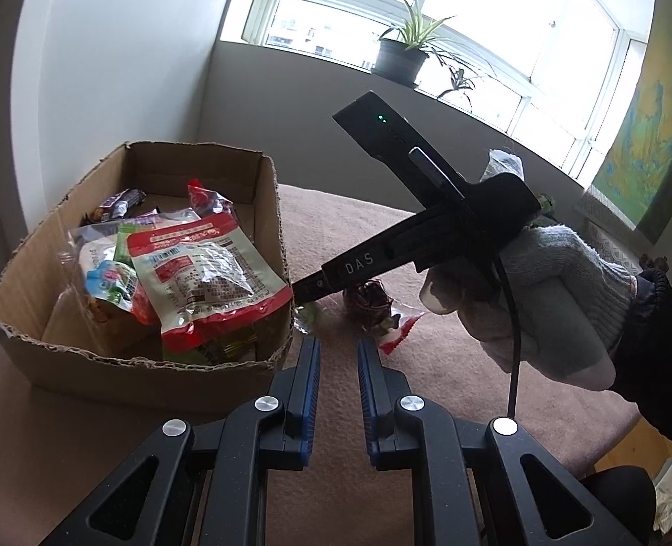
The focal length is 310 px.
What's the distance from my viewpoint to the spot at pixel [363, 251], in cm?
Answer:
approximately 15.3 cm
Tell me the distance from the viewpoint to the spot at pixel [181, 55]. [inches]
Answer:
approximately 15.7 in
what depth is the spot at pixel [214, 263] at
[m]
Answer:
approximately 0.161 m
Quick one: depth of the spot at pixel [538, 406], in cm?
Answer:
approximately 21.6 cm
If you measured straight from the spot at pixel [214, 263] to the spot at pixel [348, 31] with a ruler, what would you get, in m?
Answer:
approximately 1.553 m
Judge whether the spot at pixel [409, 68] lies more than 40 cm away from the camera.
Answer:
yep
